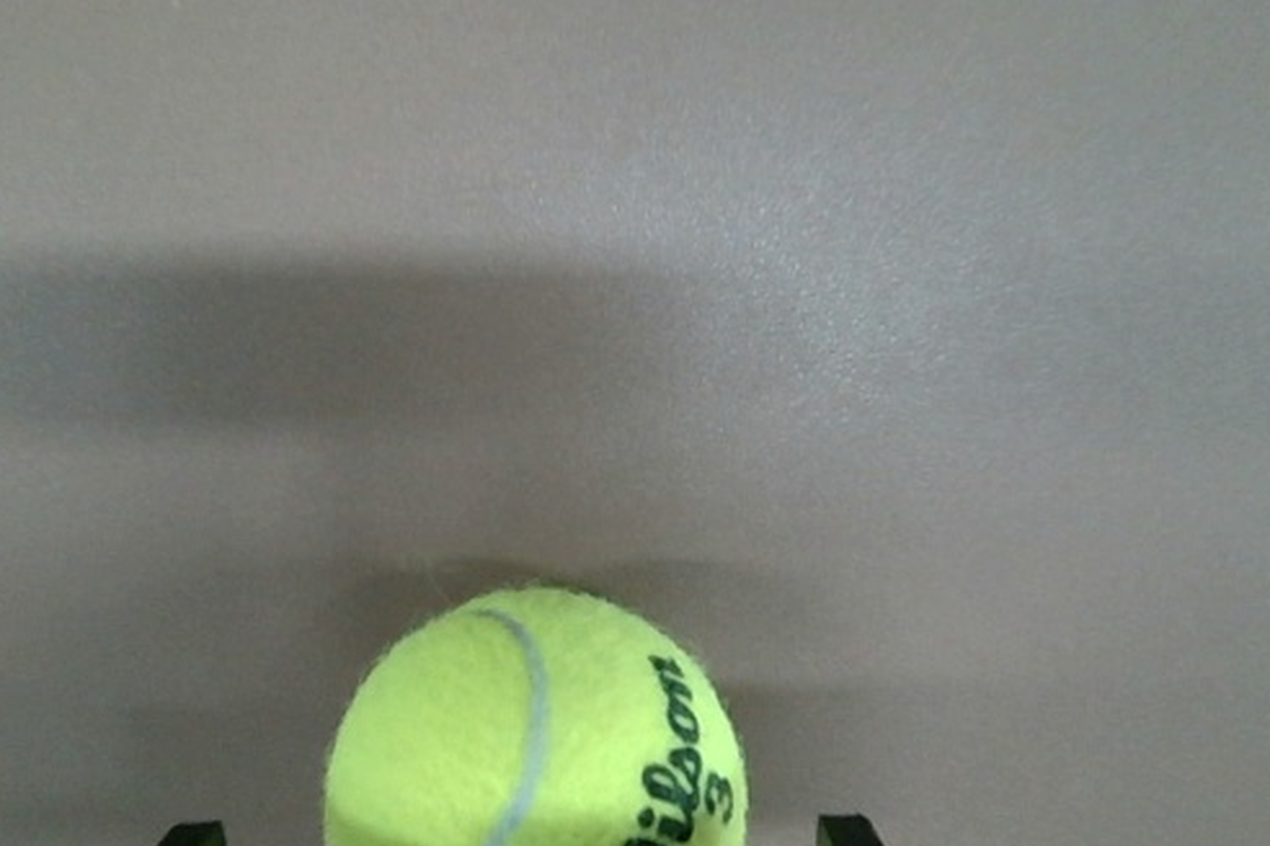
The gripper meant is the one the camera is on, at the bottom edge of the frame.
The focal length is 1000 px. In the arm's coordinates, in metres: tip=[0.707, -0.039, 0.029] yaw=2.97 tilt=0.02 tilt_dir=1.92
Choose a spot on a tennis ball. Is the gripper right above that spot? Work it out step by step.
Tennis ball: at (540, 798)
Where the gripper would land: (523, 836)
Offset right in the image ≈ 0.004 m
Offset up in the image ≈ 0.018 m
Image right, in the arm's axes = (cos(yaw), sin(yaw)) = (cos(2.97), sin(2.97)) = (-0.985, 0.171)
Image up, in the arm's axes = (-sin(yaw), cos(yaw)) = (-0.171, -0.985)
Move = offset right · image right + offset up · image up = 0.004 · (-0.985, 0.171) + 0.018 · (-0.171, -0.985) = (-0.007, -0.017) m
New position = tip + move = (0.707, -0.039) + (-0.007, -0.017) = (0.700, -0.056) m
Distance to move = √((-0.007)² + (-0.017)²) = 0.018 m
Lined up (within 0.02 m)? 0.018 < 0.02, so yes
